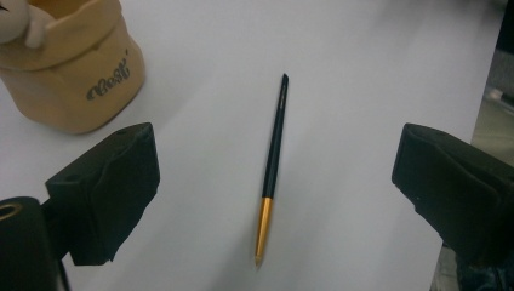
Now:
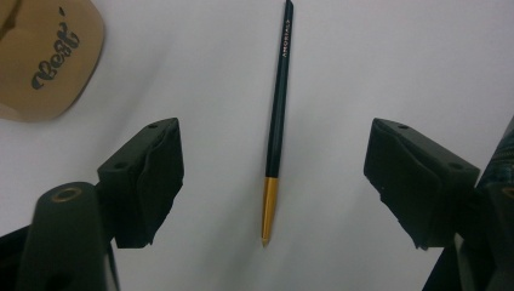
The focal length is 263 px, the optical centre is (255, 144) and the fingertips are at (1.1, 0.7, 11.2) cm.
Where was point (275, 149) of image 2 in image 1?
[272, 173]
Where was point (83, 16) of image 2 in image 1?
[136, 61]
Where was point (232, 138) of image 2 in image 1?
[234, 165]
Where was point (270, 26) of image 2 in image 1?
[271, 89]
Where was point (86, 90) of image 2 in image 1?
[118, 118]
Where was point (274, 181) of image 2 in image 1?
[270, 202]
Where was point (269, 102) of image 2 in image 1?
[268, 139]
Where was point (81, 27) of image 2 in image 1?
[133, 67]
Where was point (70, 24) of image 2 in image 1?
[128, 62]
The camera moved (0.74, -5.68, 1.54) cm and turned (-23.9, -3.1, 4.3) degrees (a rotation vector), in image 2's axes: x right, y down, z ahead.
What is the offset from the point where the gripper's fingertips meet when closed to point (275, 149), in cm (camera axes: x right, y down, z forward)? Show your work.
Match in image 1: (272, 173)
Lens distortion: small
With the camera's turn undone = (272, 173) rotated by (23.9, 3.1, -4.3) degrees = (286, 58)
Parallax in y = 58 - 149 = -91 px
Pixels from centre = 58 - 144 = -86 px
Depth = (focal length × move down - pixels from centre × move ahead) / parallax = (263 × (-5.68) - (-86) × 1.54) / (-91) = (-1493.84 - (-132.44)) / (-91) = -1361.4 / (-91) = 15.0 cm
Right of the camera = (x - centre x) × depth / focal length = (275 - 255) × 15.0 / 263 = 1.1 cm
Down from the camera = (y - centre y) × depth / focal length = (149 - 144) × 15.0 / 263 = 0.3 cm
Offset = (right, down, depth) - fingertips = (1.1, 0.3, 15.0) - (1.1, 0.7, 11.2) = (0.0, -0.4, 3.8) cm
If I closed now, would that point be between the fingertips? no
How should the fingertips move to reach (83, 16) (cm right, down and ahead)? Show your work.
Match in image 1: (136, 61)
Lens distortion: small
With the camera's turn undone = (136, 61) rotated by (23.9, 3.1, -4.3) degrees = (113, -71)
Parallax in y = -71 - 16 = -87 px
Pixels from centre = -71 - 144 = -215 px
Depth = (focal length × move down - pixels from centre × move ahead) / parallax = (263 × (-5.68) - (-215) × 1.54) / (-87) = (-1493.84 - (-331.1)) / (-87) = -1162.74 / (-87) = 13.4 cm
Right of the camera ≈ -8.9 cm
Down from the camera ≈ -6.6 cm
Offset = (right, down, depth) - fingertips = (-8.9, -6.6, 13.4) - (1.1, 0.7, 11.2) = (-10.0, -7.3, 2.2) cm
If I closed now, would that point be between the fingertips? no
